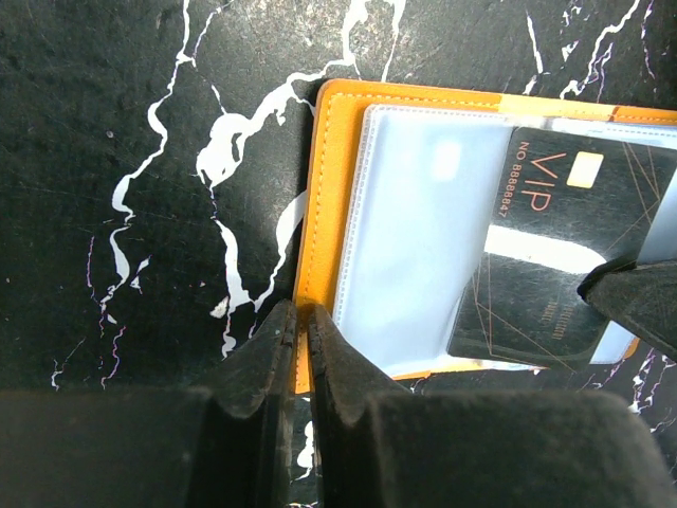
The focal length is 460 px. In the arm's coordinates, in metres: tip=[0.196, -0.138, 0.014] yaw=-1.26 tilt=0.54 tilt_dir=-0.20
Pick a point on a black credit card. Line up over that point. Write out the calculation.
Black credit card: at (582, 182)
Going straight down, the gripper lands at: (299, 309)
Offset right in the image ≈ 0.089 m
Offset up in the image ≈ 0.041 m
Image right, in the arm's axes = (cos(yaw), sin(yaw)) = (cos(-1.26), sin(-1.26)) = (0.306, -0.952)
Image up, in the arm's axes = (-sin(yaw), cos(yaw)) = (0.952, 0.306)
Move = offset right × image right + offset up × image up = 0.089 × (0.306, -0.952) + 0.041 × (0.952, 0.306) = (0.066, -0.072) m
New position = tip + move = (0.196, -0.138) + (0.066, -0.072) = (0.262, -0.210) m
Length of the move = √(0.066² + (-0.072)²) = 0.098 m
Lined up already (within 0.02 m)? 0.098 ≥ 0.02, so no
